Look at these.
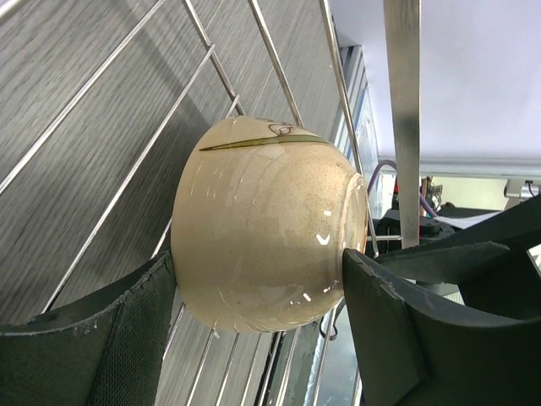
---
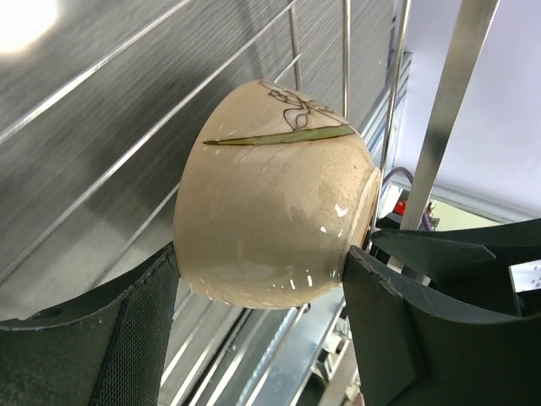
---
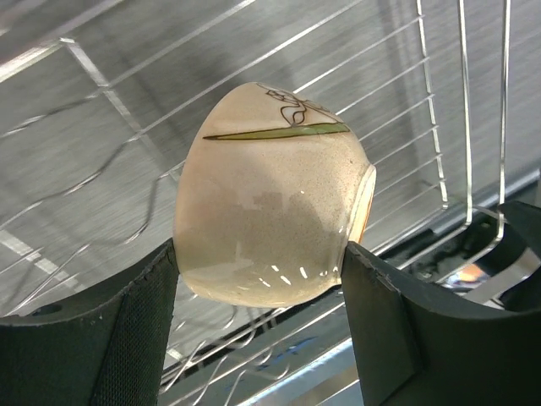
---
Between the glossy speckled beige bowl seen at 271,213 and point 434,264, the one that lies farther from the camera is point 434,264.
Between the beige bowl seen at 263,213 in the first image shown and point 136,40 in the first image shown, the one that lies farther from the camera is point 136,40 in the first image shown.
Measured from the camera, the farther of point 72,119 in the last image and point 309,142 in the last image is point 72,119 in the last image.
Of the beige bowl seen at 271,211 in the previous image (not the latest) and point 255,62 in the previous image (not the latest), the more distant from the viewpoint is point 255,62 in the previous image (not the latest).
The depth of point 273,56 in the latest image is 8.9 in.
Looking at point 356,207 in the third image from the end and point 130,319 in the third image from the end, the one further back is point 356,207 in the third image from the end.
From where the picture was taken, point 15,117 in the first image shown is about 4.1 in away.
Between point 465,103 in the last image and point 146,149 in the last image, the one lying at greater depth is point 465,103 in the last image.
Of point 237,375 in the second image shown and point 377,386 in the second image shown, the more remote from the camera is point 237,375 in the second image shown.
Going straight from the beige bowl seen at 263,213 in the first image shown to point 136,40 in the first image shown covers 3.8 in.
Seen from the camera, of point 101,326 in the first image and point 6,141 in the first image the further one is point 6,141 in the first image.
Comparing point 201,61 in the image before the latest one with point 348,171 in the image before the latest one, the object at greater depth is point 201,61 in the image before the latest one.
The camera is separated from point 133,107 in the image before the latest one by 5.4 in.
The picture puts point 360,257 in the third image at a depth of 4.8 in.
